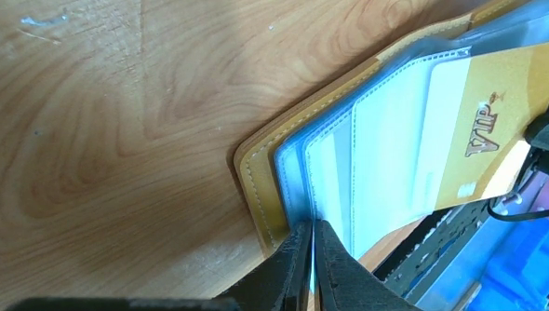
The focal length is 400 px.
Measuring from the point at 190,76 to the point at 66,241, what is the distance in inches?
1.74

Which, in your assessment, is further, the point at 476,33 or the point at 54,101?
the point at 476,33

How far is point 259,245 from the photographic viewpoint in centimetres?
14.2

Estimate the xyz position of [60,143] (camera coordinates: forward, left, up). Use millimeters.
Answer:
(79, 40, 2)

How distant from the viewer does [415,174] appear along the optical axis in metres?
0.169

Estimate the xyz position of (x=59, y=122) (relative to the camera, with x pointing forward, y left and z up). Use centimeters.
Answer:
(7.7, 3.9, 0.6)

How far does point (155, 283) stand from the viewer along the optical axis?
115 millimetres

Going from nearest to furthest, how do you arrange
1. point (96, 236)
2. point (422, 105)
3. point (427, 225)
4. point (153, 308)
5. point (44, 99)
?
point (153, 308) < point (44, 99) < point (96, 236) < point (422, 105) < point (427, 225)

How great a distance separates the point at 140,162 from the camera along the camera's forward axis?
93mm

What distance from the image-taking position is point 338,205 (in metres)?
0.145

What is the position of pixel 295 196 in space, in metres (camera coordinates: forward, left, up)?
(0.128, -0.007, -0.013)

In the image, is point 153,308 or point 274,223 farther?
point 274,223

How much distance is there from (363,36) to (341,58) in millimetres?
11

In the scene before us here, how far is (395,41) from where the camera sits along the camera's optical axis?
0.459 ft

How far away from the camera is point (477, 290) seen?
697 millimetres

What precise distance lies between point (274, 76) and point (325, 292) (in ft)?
0.188

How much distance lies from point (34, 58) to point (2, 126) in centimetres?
1.3

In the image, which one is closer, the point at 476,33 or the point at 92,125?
the point at 92,125

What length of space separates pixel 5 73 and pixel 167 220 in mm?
51

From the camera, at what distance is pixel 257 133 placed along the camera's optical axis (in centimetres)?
11.4

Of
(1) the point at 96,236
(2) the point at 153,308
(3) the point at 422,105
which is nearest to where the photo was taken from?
(2) the point at 153,308

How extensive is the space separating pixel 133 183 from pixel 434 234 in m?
0.277

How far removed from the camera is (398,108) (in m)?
0.139
